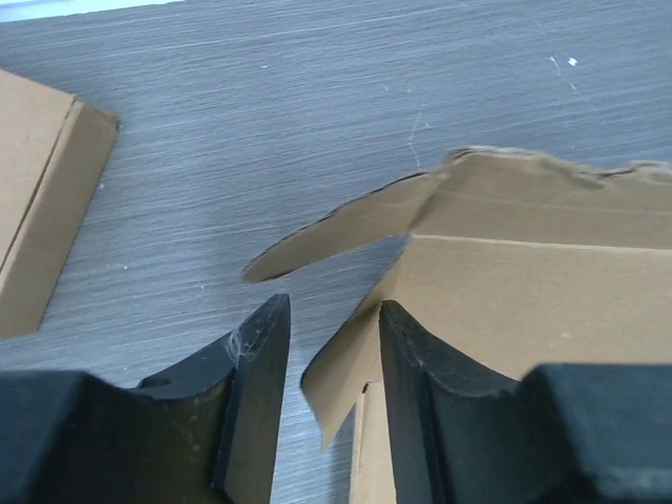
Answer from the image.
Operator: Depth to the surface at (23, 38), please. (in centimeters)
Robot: About 35.0 centimeters from the camera.
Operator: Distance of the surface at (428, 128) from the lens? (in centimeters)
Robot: I'd say 36.5 centimeters.
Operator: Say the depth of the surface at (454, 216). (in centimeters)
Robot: Approximately 17.7 centimeters.
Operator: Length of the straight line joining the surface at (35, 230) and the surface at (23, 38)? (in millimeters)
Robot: Approximately 188 millimeters.
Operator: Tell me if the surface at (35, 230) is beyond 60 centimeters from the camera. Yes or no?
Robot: no
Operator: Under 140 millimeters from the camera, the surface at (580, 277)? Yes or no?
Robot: no
